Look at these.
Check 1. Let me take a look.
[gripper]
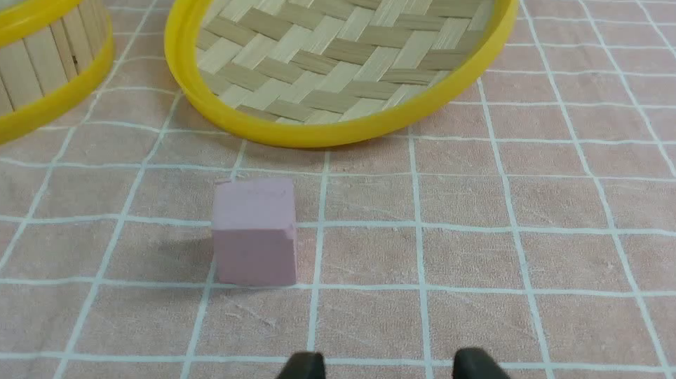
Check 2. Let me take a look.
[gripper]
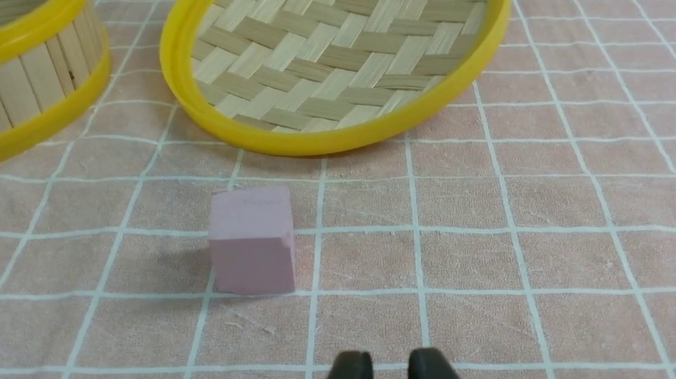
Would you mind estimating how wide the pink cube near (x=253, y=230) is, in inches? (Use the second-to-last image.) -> Approx. 1.3 in.
